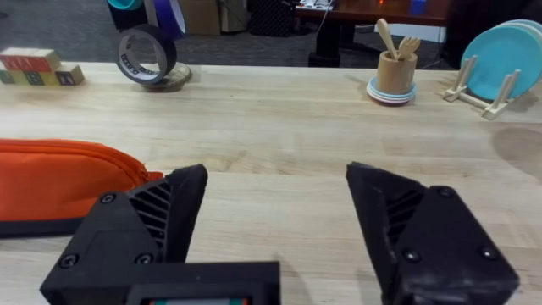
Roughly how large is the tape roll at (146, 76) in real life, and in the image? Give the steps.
True size ≈ 9.7 cm
Edges: (146, 24), (146, 83)
Size in pixels = 83 − 24 = 59 px
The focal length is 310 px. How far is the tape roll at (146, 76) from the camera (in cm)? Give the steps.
Distance from the camera = focal length × true size / size in pixels = 310 × 9.7 / 59 = 51.0 cm
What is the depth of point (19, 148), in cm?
30.2
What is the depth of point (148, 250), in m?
0.113
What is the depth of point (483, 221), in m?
0.344
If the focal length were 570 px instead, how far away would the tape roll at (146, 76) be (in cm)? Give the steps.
Distance from the camera = focal length × true size / size in pixels = 570 × 9.7 / 59 = 93.7 cm
